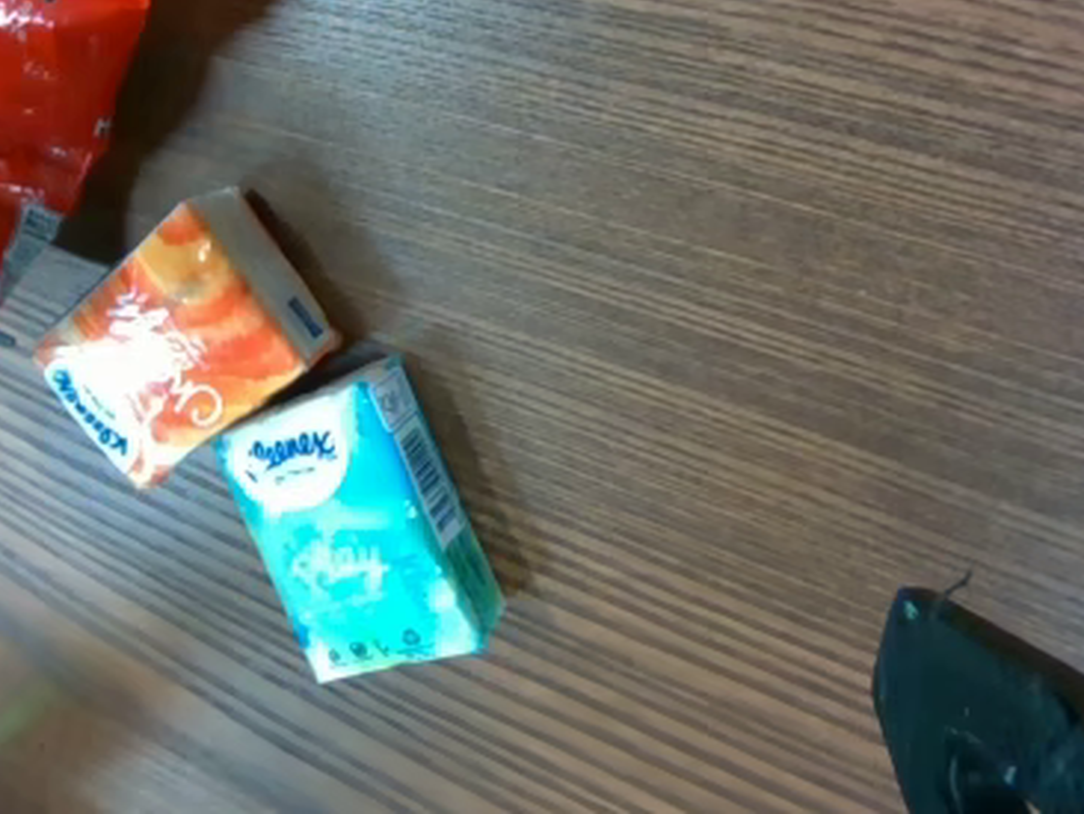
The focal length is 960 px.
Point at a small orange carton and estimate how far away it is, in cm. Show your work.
Pixel: (196, 330)
Opposite edges: (124, 261), (241, 418)
Size in the image = sqrt((241 - 124)^2 + (418 - 261)^2) = 196 px
True size: about 5.0 cm
Distance from the camera = focal length * true size / size in the image = 960 * 5.0 / 196 = 24.5 cm
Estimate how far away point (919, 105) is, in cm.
19.1
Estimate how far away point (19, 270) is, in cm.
26.1
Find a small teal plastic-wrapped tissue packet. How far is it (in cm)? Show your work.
Pixel: (336, 460)
Opposite edges: (303, 397), (420, 659)
Size in the image = sqrt((420 - 303)^2 + (659 - 397)^2) = 287 px
True size: about 7.2 cm
Distance from the camera = focal length * true size / size in the image = 960 * 7.2 / 287 = 24.1 cm
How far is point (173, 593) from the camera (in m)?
0.310
